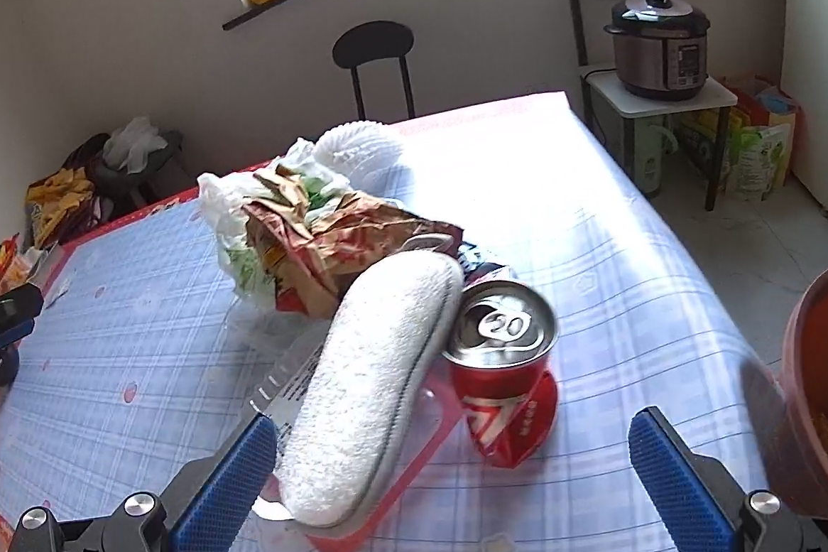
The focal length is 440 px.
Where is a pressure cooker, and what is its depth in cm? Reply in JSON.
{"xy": [659, 30], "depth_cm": 86.2}
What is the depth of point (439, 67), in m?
1.281
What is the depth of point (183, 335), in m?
0.417
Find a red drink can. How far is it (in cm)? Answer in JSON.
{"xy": [505, 332], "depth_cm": 19.6}
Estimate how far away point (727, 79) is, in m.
1.289
